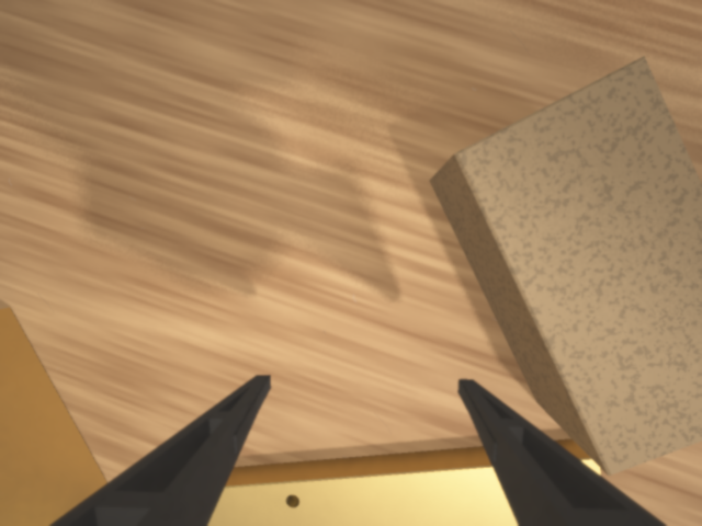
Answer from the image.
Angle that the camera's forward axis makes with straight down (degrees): 6
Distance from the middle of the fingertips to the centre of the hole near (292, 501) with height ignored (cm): 8.3
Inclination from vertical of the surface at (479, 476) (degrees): 90
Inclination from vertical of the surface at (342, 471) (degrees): 1
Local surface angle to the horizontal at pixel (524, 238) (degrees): 0
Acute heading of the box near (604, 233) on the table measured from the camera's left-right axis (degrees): 63
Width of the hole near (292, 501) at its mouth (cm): 0.7
